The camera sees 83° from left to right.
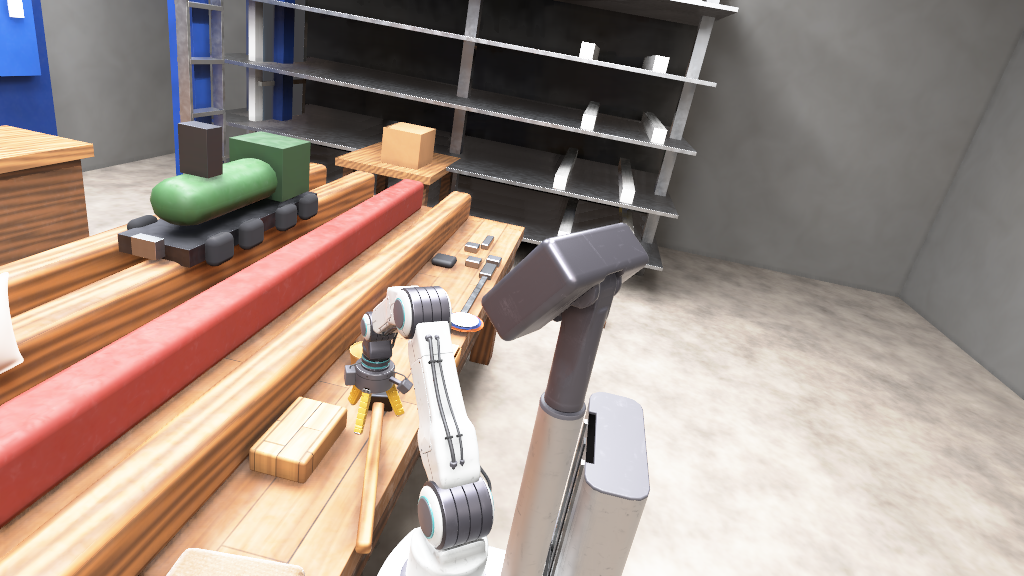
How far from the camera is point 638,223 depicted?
5.976 metres

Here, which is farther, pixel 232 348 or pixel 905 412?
pixel 905 412

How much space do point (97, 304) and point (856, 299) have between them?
21.075 feet

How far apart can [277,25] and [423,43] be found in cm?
158.2

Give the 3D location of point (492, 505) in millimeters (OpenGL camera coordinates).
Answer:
(-32, -352, -943)

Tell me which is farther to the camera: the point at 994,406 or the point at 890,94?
the point at 890,94

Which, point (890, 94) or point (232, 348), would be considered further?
point (890, 94)

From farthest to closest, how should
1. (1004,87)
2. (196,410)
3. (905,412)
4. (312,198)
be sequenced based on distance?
(1004,87), (905,412), (312,198), (196,410)

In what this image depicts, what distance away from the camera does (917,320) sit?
5.693m

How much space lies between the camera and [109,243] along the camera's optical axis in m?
1.875

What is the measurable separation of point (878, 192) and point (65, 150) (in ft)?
22.567

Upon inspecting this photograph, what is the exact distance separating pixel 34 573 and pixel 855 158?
6768 millimetres

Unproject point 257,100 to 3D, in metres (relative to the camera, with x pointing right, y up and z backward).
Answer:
(-2.229, 1.642, -5.098)

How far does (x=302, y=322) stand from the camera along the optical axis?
1.590 m

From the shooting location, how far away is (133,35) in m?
5.715

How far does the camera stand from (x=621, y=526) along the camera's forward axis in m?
0.767

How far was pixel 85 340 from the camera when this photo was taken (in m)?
1.482

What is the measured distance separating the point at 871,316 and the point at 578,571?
19.091 ft

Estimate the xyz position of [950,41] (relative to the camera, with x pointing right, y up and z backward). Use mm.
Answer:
(4071, 2289, -5404)

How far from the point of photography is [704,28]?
4671mm

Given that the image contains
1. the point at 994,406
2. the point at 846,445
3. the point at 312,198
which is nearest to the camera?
the point at 312,198

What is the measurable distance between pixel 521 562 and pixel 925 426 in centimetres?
406.9

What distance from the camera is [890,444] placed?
3.470 metres
